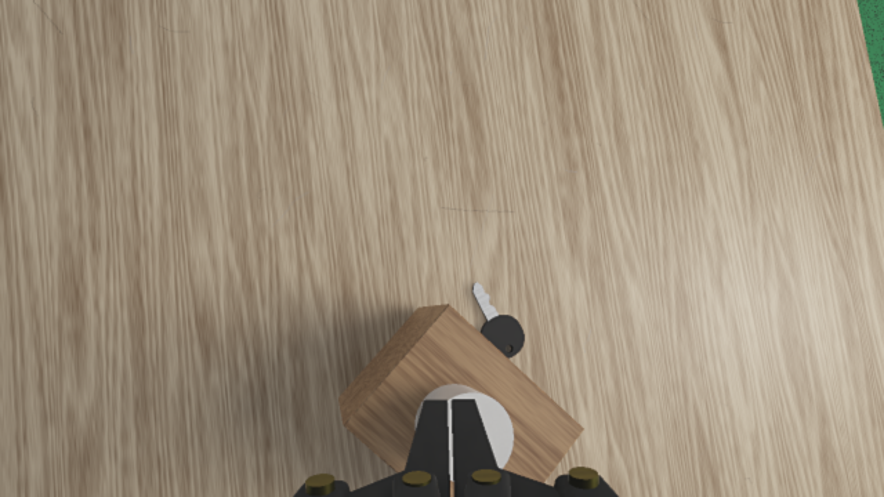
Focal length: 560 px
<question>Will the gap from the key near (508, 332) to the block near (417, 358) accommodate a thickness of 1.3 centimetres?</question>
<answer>No.</answer>
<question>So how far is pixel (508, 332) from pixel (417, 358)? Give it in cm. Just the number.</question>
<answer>8.5</answer>
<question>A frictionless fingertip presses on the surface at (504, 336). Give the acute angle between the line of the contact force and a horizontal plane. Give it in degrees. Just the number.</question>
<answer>90</answer>
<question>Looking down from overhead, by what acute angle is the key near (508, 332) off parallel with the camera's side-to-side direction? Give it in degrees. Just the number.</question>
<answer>63</answer>
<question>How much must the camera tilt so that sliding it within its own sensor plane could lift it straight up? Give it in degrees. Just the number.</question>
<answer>76</answer>
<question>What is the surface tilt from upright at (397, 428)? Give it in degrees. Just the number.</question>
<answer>90</answer>
